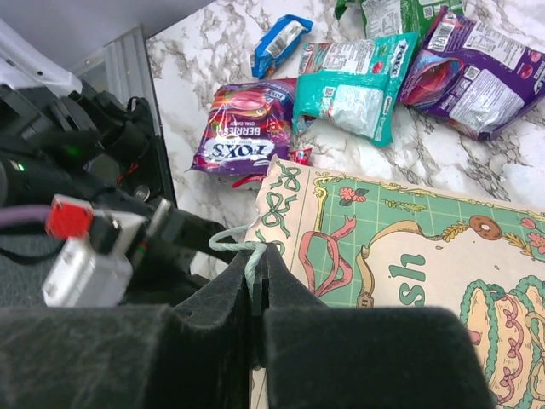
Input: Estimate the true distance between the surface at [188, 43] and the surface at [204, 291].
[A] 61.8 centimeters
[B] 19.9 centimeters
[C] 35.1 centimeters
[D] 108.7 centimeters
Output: [A] 61.8 centimeters
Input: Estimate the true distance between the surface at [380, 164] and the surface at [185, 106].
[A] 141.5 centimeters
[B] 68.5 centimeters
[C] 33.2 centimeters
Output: [C] 33.2 centimeters
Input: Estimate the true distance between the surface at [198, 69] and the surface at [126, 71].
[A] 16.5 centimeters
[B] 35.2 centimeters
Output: [A] 16.5 centimeters
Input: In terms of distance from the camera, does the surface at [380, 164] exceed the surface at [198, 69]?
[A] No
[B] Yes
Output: [A] No
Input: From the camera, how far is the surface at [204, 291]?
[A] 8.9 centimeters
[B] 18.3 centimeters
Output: [A] 8.9 centimeters
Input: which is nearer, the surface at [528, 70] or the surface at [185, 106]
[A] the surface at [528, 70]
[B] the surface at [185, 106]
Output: [A] the surface at [528, 70]
